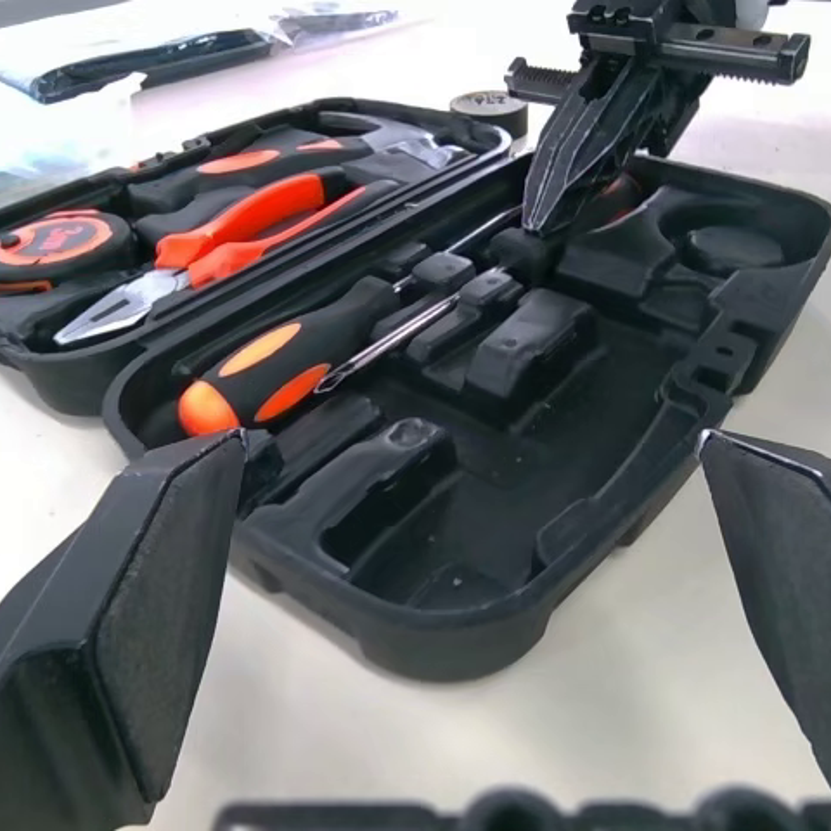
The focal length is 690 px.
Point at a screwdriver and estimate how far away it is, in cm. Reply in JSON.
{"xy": [272, 373], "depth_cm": 20.1}
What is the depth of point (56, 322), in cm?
23.1
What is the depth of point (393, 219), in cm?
26.1
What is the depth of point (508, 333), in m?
0.21
